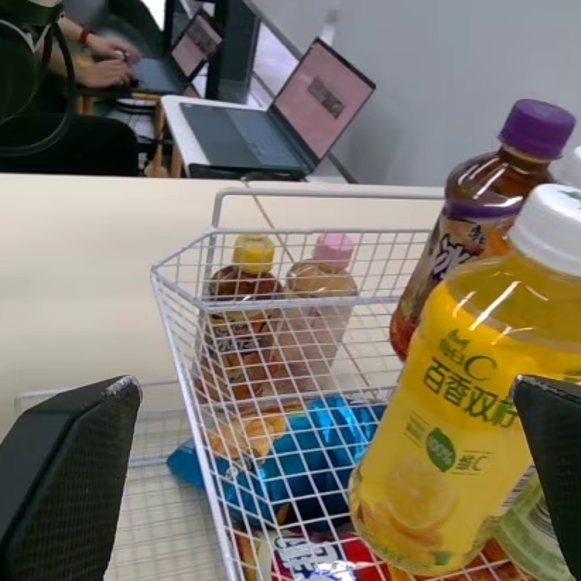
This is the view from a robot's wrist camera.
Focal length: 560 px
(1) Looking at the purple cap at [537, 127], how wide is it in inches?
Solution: approximately 1.1 in
